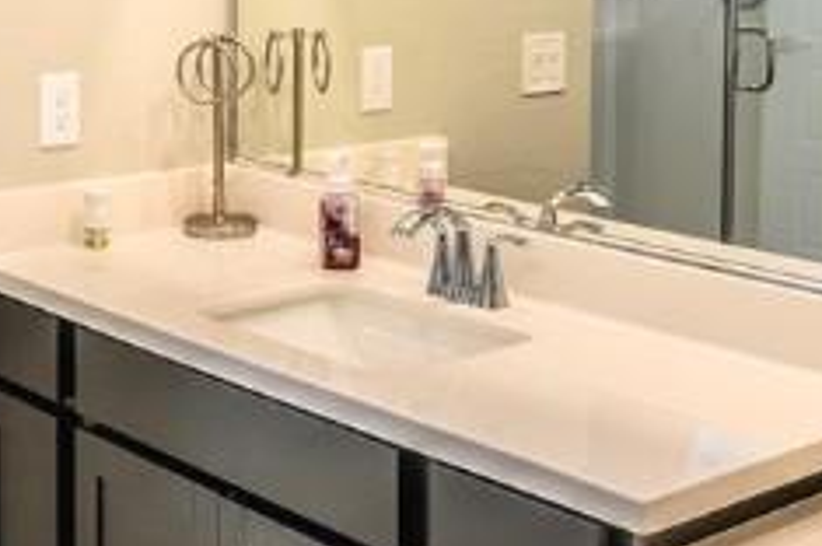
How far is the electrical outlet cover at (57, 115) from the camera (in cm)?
303.5
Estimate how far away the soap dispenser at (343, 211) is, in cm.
290.4
